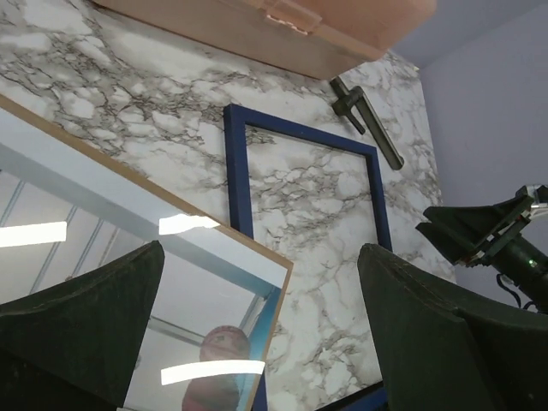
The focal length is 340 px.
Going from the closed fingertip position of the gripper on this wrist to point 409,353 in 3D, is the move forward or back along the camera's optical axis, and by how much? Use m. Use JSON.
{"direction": "back", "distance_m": 0.054}

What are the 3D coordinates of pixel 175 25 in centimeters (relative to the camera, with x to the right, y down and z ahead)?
(-12.2, -22.4, 40.3)

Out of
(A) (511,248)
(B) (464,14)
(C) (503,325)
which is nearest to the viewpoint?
(C) (503,325)

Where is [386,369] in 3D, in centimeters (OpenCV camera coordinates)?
(3.8, 5.5, 11.4)

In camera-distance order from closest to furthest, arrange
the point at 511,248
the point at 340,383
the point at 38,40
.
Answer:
the point at 38,40, the point at 511,248, the point at 340,383

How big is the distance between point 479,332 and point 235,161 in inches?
15.02

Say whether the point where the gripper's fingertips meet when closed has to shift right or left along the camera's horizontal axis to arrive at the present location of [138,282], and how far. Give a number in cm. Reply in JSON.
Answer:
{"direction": "left", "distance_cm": 4.4}

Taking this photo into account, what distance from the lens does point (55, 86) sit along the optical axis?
321mm

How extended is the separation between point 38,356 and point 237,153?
373 millimetres

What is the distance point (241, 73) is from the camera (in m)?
0.487

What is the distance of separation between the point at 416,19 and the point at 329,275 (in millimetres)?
387

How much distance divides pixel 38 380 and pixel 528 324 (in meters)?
0.097

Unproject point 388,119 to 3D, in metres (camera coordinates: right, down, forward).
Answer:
(0.251, -0.202, 0.748)

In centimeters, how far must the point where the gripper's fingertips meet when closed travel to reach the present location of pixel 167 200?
23.3

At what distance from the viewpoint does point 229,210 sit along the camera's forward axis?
424mm

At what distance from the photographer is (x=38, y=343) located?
0.070 meters

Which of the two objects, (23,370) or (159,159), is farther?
(159,159)

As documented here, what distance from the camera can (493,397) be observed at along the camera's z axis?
6.4 cm

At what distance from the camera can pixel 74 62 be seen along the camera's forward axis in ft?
1.105

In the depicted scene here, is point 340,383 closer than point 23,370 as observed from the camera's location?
No

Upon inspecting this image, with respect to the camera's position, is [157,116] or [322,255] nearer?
[157,116]

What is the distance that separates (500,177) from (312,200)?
0.536 metres

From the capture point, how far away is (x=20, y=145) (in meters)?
0.291

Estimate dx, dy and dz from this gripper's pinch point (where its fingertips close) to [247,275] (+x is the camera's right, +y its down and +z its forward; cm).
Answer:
(-2.7, 5.8, 24.3)

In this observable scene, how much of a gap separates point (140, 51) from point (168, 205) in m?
0.189

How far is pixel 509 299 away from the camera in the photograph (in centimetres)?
74.9

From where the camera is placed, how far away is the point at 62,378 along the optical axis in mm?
78
